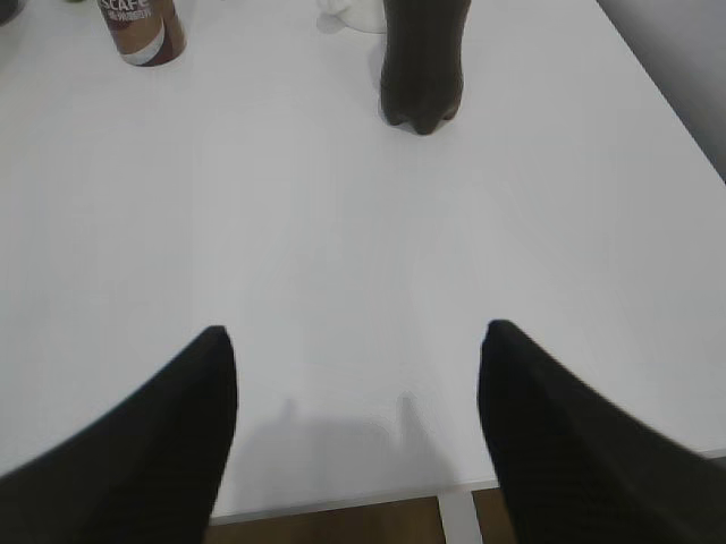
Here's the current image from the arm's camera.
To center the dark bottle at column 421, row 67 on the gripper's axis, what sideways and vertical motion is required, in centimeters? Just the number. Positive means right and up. (+4.5, +3.2)
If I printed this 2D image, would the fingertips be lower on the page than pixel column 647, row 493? no
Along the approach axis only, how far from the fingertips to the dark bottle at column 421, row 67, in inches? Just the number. 10.9
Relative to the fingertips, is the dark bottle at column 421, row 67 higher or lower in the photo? higher
